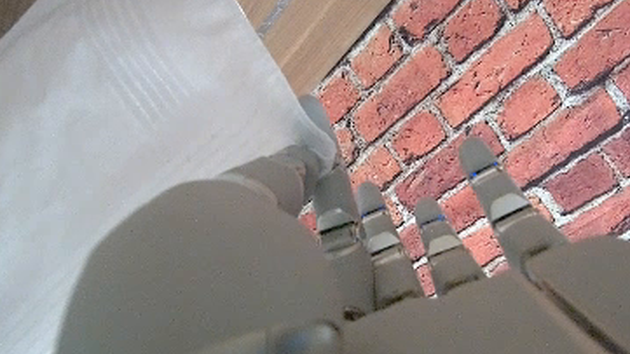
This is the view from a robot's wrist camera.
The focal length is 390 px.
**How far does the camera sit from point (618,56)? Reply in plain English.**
Looks like 50.3 centimeters.

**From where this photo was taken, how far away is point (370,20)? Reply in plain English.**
It's roughly 62.3 centimeters from the lens.

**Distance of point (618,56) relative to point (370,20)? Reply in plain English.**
Close to 34.9 centimeters.

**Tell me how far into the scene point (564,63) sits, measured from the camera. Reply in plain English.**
53.1 centimeters, roughly.

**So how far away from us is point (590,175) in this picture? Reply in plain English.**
It's about 54.3 centimeters away.

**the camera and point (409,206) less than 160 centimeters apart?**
Yep

